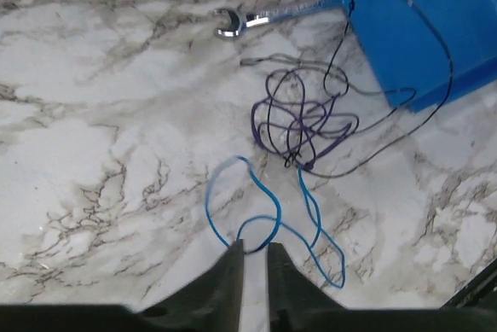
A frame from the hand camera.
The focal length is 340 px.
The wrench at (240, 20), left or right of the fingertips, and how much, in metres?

left 0.018 meters

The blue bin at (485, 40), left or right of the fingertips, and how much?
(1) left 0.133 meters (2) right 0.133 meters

(2)

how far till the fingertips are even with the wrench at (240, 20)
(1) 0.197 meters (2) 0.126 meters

(1)

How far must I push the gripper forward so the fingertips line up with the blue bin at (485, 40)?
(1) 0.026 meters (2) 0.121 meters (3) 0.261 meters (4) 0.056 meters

(2)

